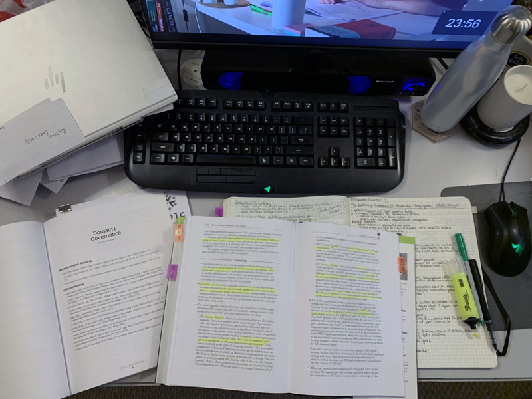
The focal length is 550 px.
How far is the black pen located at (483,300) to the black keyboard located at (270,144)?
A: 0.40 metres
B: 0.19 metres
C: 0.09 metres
A
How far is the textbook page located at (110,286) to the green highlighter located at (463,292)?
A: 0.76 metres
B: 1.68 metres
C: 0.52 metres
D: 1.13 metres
C
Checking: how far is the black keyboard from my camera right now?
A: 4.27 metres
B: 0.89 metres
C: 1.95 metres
B
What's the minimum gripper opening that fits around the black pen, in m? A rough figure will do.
0.01 metres
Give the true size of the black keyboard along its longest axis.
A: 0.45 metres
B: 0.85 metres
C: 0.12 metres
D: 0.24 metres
A
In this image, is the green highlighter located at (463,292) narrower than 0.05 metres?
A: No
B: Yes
B
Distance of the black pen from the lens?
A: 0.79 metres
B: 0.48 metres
A
